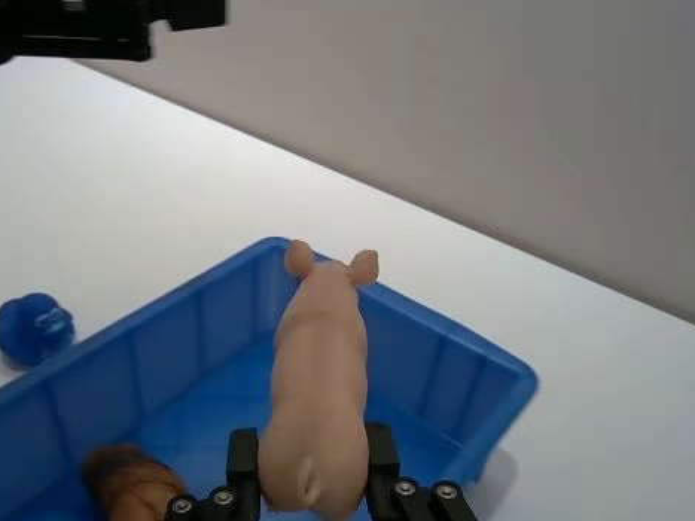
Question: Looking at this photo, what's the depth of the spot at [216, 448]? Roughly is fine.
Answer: 12 in

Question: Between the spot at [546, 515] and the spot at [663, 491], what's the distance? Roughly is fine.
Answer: 3 in

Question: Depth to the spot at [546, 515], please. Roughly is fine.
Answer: 12 in

